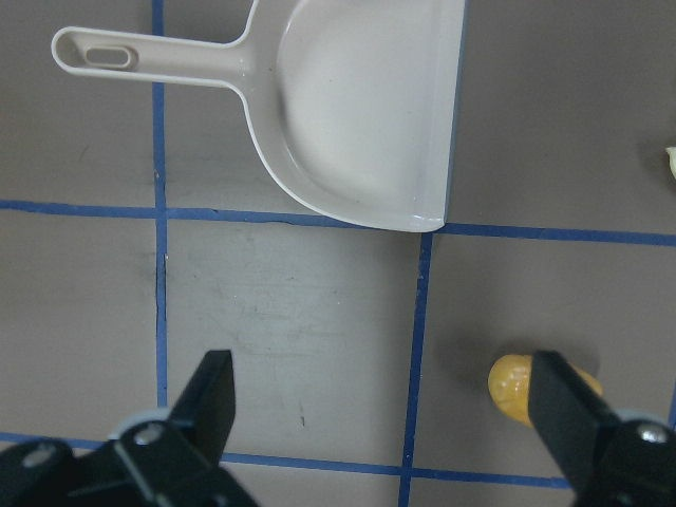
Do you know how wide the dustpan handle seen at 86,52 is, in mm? 35 mm.
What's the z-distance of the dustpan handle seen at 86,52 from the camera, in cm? 36.5 cm.
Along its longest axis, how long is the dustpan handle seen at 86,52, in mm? 151 mm.
